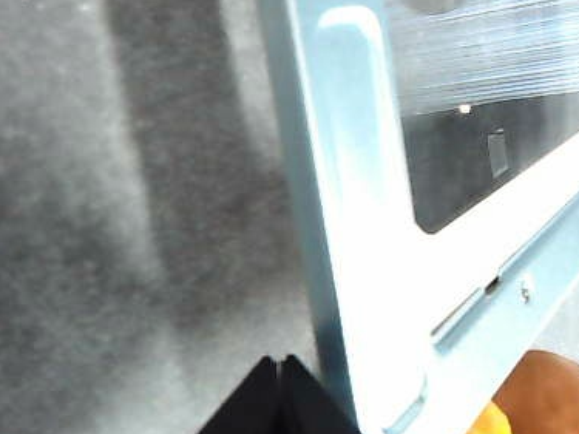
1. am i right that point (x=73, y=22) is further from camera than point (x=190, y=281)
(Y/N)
N
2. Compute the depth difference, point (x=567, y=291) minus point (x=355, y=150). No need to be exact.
4 inches
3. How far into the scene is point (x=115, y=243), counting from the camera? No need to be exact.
5 inches
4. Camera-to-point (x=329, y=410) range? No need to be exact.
4 inches
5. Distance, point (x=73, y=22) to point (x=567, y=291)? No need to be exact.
6 inches
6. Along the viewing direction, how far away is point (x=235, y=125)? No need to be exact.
6 inches
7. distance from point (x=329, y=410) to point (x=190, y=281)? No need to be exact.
2 inches
